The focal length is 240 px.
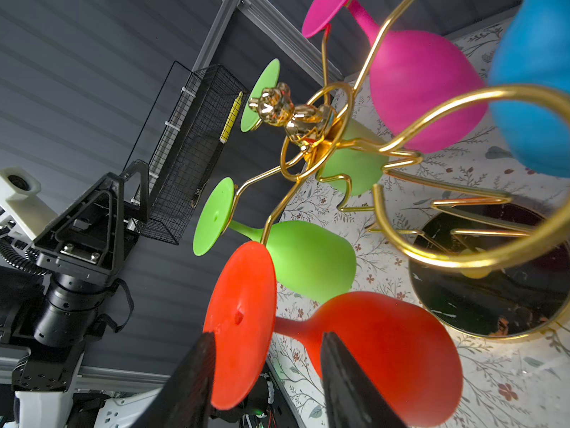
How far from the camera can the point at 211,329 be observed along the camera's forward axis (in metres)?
0.144

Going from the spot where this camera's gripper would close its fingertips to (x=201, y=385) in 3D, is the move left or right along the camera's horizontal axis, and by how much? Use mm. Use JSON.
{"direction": "left", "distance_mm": 19}

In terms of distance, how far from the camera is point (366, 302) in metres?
0.173

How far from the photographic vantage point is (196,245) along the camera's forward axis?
0.231 metres

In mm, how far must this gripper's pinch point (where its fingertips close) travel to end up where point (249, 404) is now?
470

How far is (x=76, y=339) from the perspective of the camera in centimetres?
25.8

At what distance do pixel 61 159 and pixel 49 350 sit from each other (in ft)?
1.409

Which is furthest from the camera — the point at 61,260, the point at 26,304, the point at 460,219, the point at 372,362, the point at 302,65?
the point at 302,65

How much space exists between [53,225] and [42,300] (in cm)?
11.9

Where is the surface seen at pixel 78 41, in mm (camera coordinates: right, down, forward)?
(-448, -351, 479)

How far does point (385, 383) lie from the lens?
5.60 inches

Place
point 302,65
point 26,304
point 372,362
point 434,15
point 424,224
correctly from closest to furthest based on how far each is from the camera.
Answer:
point 372,362, point 26,304, point 424,224, point 434,15, point 302,65

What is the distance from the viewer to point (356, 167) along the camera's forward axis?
0.933ft

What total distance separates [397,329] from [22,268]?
0.337m

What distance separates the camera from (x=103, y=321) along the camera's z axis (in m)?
0.286

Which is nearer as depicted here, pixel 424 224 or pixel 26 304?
pixel 26 304

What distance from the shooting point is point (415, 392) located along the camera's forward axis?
150mm

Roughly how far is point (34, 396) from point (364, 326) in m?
0.404

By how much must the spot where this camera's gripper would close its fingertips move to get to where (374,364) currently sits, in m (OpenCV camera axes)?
(0.059, 0.032, 0.049)

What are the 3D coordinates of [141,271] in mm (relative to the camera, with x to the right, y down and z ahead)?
(-395, 147, 633)

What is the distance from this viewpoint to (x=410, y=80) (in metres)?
0.208

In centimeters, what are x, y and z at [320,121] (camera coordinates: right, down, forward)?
(2.1, -5.3, 14.7)

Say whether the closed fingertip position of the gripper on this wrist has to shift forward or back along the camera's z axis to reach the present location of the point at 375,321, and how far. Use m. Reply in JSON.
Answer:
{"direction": "forward", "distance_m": 0.064}

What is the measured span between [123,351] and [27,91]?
25.10 inches

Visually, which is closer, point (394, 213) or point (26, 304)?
point (26, 304)

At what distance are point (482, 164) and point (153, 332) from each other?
0.833 metres

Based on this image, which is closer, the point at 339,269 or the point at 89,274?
the point at 89,274
